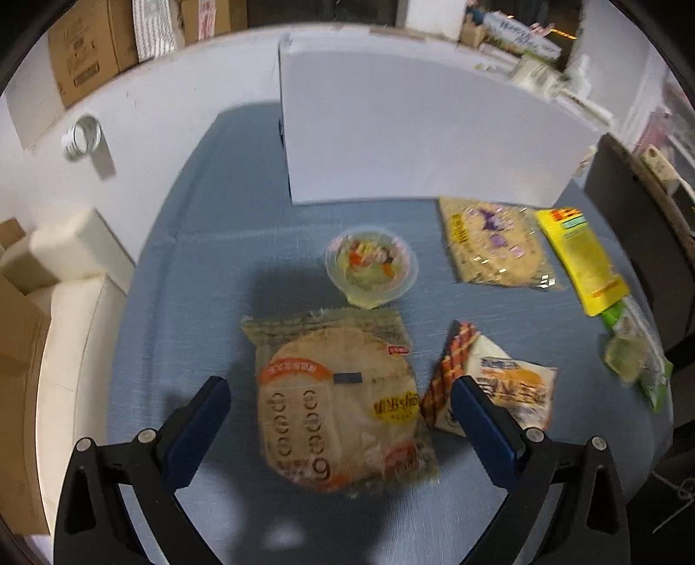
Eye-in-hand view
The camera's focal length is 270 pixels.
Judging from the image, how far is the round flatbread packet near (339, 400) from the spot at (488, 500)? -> 105 millimeters
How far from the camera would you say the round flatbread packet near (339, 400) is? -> 107 millimeters
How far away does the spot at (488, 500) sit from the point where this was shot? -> 98 millimeters
